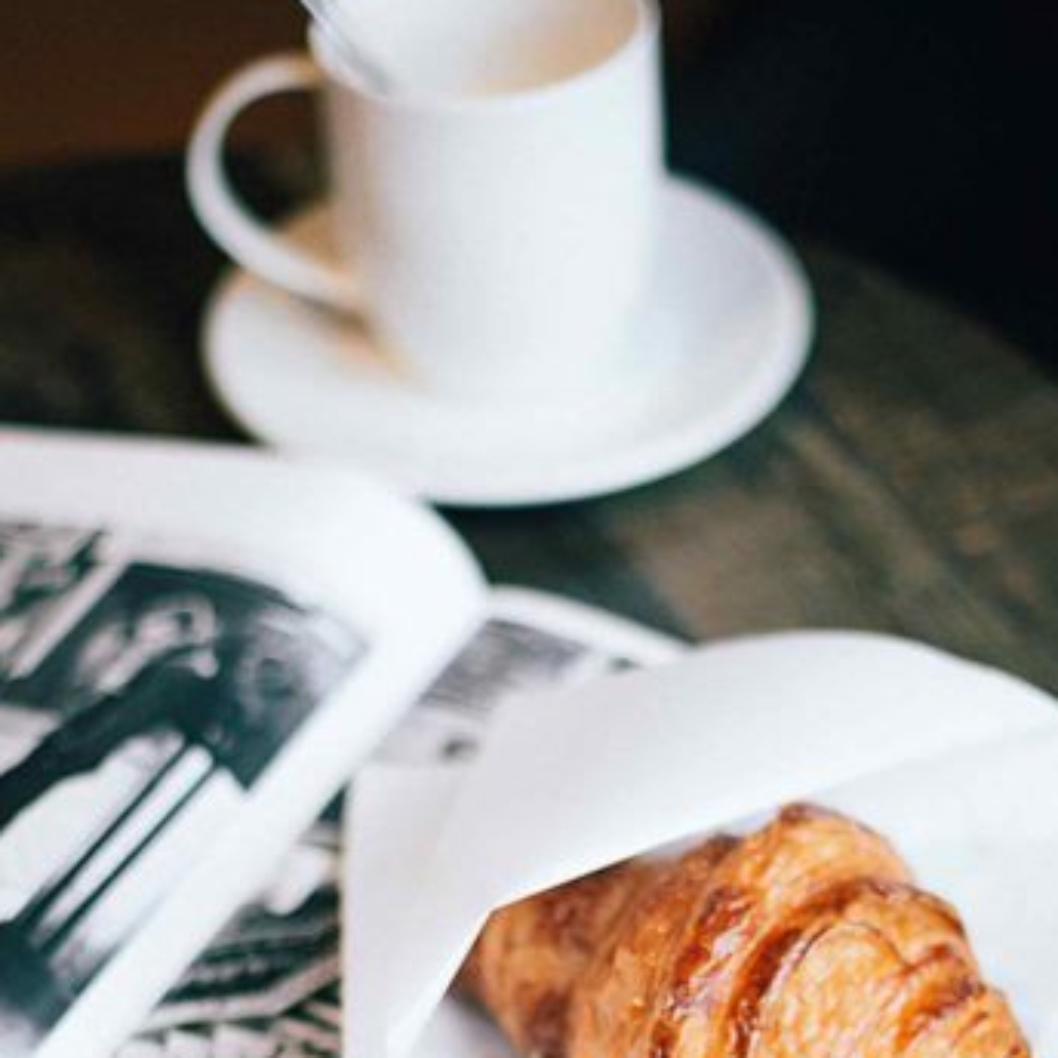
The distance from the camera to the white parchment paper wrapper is twenty-five inches.
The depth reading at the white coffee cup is twenty-nine inches.
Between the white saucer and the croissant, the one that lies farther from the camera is the white saucer.
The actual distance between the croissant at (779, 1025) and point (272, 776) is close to six inches.
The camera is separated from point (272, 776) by twenty-eight inches.
